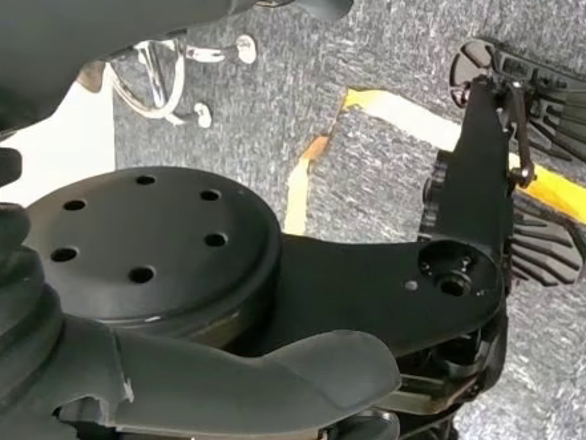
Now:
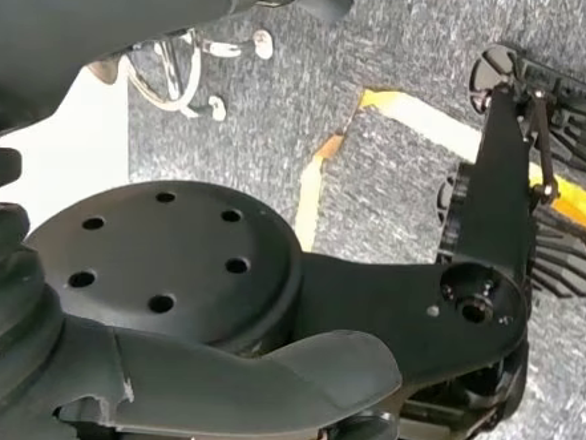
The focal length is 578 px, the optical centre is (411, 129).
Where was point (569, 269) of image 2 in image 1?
[554, 257]
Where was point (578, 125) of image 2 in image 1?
[556, 114]
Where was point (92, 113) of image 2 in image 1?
[79, 125]
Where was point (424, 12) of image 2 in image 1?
[403, 10]
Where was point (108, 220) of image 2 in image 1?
[89, 201]
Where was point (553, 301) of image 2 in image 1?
[540, 290]
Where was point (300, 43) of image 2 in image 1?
[283, 46]
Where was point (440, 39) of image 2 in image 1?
[420, 36]
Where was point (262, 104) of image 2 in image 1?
[247, 109]
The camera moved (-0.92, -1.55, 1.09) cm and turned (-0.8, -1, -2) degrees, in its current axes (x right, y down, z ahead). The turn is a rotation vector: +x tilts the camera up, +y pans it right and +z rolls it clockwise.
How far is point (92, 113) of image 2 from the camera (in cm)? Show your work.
Same point in image 1: (79, 125)
Lens distortion: small
With the camera's turn undone = (79, 125) rotated by (0.8, 1, 2) degrees = (93, 106)
Parallax in y = 106 − 113 = -7 px, too small to triangulate
Depth ≈ 128.2 cm
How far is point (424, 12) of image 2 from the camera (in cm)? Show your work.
Same point in image 1: (403, 10)
Lens distortion: small
With the camera's turn undone = (403, 10) rotated by (0.8, 1, 2) degrees = (417, 2)
Parallax in y = 2 − 12 = -10 px
Pixels from centre = 2 − 129 = -127 px
Depth = (focal length × move down − pixels from centre × move ahead) / parallax = (578 × (-1.55) − (-127) × 1.09) / (-10) = (-895.9 − (-138.43)) / (-10) = -757.47 / (-10) = 75.7 cm
